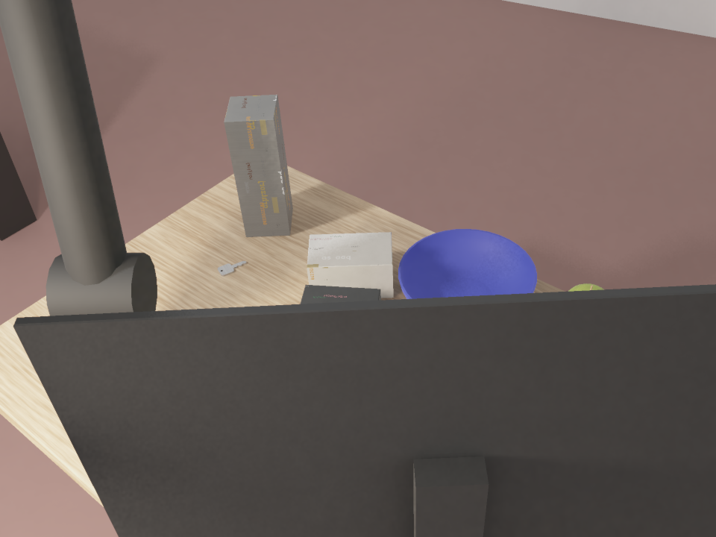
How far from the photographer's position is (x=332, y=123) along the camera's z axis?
273.2 centimetres

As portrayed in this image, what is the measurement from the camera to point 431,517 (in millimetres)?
613

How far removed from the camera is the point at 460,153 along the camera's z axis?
2551 mm

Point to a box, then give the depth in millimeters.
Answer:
(259, 164), 1167 millimeters

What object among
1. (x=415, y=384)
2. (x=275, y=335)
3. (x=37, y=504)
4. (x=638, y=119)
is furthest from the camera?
(x=638, y=119)

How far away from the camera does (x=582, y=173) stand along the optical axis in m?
2.432

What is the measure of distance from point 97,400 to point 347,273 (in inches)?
23.19

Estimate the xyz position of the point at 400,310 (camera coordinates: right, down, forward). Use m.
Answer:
(0.027, 0.027, 0.495)

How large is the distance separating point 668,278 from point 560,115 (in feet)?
2.812

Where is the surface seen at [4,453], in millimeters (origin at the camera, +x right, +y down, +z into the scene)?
(-799, 418, 1746)

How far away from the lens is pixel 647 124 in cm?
262.4

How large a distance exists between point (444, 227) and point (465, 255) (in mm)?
1103

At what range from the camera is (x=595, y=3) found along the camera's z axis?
3.230 m

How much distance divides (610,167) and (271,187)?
61.95 inches

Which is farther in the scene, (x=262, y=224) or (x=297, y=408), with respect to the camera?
(x=262, y=224)

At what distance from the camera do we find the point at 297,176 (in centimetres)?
138.5

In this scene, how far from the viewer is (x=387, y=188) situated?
95.53 inches

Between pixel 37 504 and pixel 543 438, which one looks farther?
pixel 37 504
